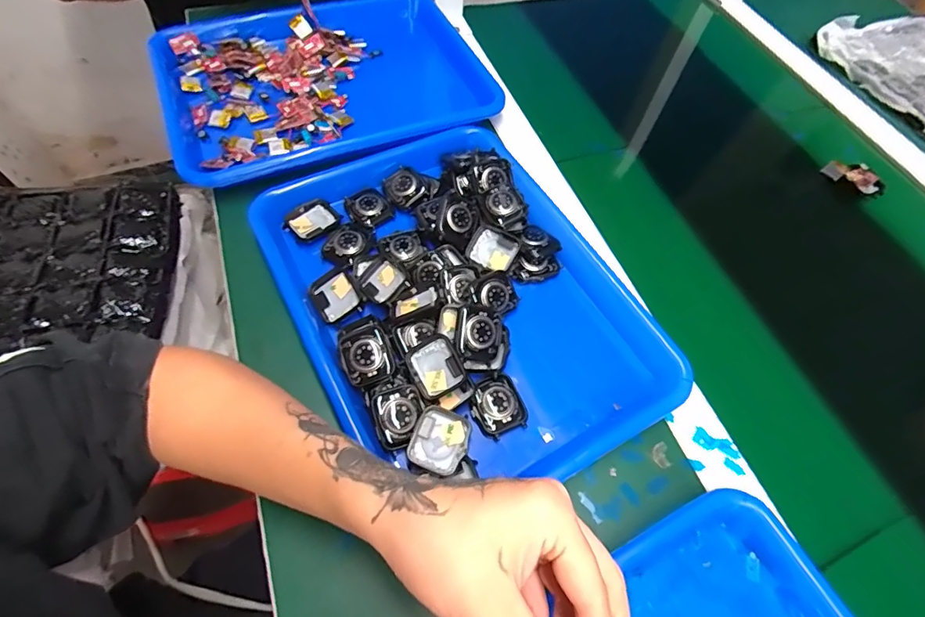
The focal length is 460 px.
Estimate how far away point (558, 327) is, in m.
0.37
